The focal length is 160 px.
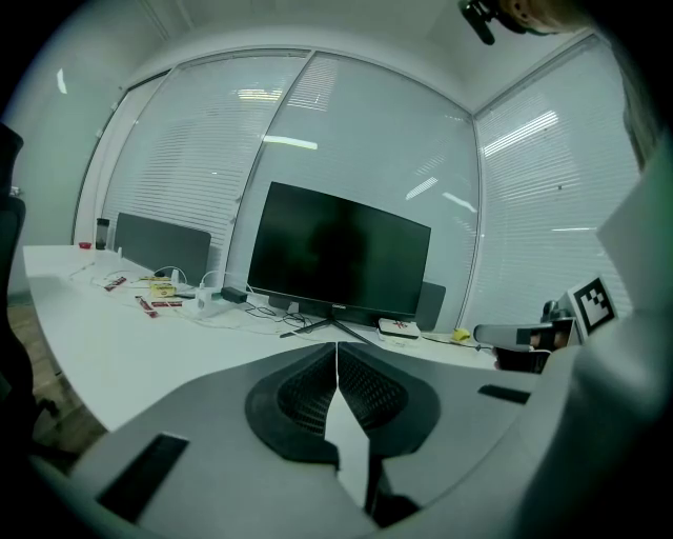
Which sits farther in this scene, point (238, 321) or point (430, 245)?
point (430, 245)

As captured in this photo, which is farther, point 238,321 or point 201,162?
point 201,162

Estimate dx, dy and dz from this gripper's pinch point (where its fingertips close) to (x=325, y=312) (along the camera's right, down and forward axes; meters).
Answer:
(-0.049, 0.127, 0.511)

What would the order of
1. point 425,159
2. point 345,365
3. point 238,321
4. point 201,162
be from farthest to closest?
point 425,159, point 201,162, point 238,321, point 345,365

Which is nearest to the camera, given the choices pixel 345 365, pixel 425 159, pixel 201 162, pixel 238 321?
pixel 345 365

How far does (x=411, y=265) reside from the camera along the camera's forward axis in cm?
55.6

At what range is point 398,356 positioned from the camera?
8.2 centimetres

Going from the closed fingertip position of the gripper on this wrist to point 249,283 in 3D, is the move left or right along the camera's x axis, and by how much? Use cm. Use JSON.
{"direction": "left", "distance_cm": 27.7}

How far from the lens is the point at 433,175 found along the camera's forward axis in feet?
2.32

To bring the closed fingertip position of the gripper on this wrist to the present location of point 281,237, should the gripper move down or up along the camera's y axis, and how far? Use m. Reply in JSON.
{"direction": "up", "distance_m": 0.146}

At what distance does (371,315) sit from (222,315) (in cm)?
55.9

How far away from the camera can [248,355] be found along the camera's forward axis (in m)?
0.32

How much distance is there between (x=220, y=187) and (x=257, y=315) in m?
0.58

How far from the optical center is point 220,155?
0.56m

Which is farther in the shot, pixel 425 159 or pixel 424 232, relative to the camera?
pixel 425 159

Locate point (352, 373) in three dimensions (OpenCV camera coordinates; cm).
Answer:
(1.1, 6.9, 9.2)

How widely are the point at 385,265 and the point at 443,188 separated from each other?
61.9 centimetres

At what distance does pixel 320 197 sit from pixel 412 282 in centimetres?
44.9

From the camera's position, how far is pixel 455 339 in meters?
0.63

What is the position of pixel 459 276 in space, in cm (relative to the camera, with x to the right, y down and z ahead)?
(69.5, 5.2, 76.1)

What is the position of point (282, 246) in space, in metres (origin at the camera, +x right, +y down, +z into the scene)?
(-0.165, -0.063, 0.475)

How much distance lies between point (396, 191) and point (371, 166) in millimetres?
165

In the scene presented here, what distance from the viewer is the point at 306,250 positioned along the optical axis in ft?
1.60

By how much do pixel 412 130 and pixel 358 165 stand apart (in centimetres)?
45.4

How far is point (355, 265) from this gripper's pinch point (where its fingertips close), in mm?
417

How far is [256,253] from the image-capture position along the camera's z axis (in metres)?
0.46

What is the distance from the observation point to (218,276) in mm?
595
